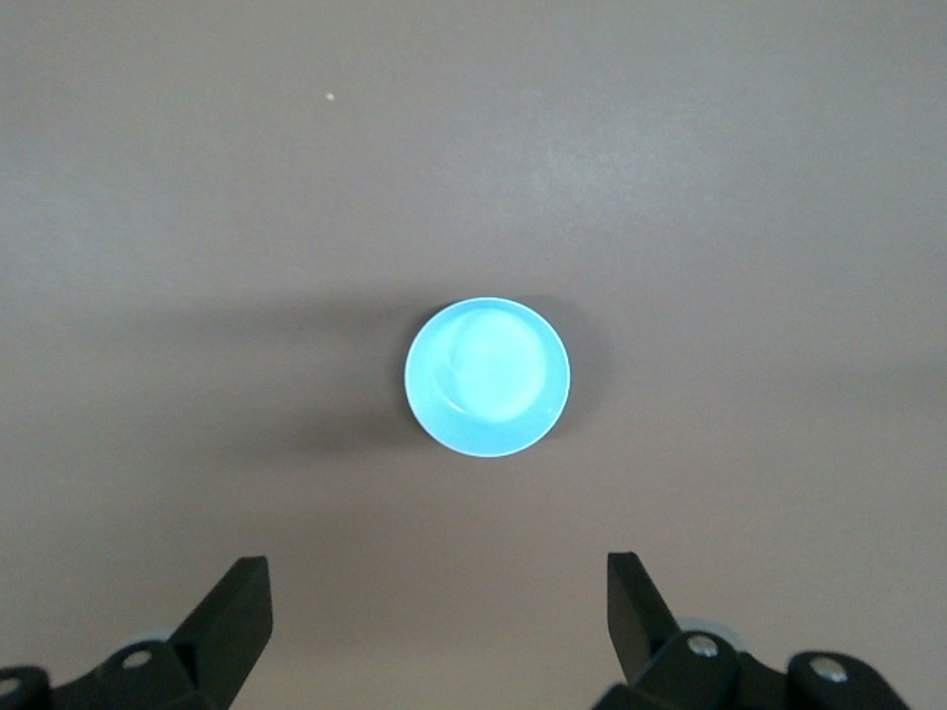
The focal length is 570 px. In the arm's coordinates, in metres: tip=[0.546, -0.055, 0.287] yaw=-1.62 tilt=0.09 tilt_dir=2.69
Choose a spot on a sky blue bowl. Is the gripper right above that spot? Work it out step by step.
Sky blue bowl: pixel (489, 363)
Where the gripper would land: (473, 358)
Offset right in the image ≈ 0.012 m
Offset up in the image ≈ -0.003 m
Image right, in the arm's axes = (cos(yaw), sin(yaw)) = (cos(-1.62), sin(-1.62)) = (-0.049, -0.999)
Image up, in the arm's axes = (-sin(yaw), cos(yaw)) = (0.999, -0.049)
Move = offset right × image right + offset up × image up = 0.012 × (-0.049, -0.999) + (-0.003) × (0.999, -0.049) = (-0.004, -0.012) m
Target = tip + move = (0.546, -0.055) + (-0.004, -0.012) = (0.542, -0.067) m
Length of the move = √((-0.004)² + (-0.012)²) = 0.013 m
Lined up (within 0.02 m)? 0.013 < 0.02, so yes
